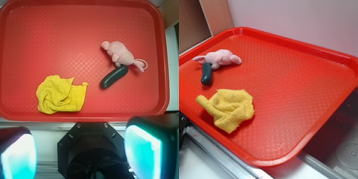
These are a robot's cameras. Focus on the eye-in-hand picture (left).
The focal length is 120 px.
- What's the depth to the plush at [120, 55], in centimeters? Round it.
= 26
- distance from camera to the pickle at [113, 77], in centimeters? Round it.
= 27
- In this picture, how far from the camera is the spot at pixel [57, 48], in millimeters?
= 284
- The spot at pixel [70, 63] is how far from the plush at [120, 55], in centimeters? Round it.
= 11
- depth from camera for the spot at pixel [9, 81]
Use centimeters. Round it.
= 27
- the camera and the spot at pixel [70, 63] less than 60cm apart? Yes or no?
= yes
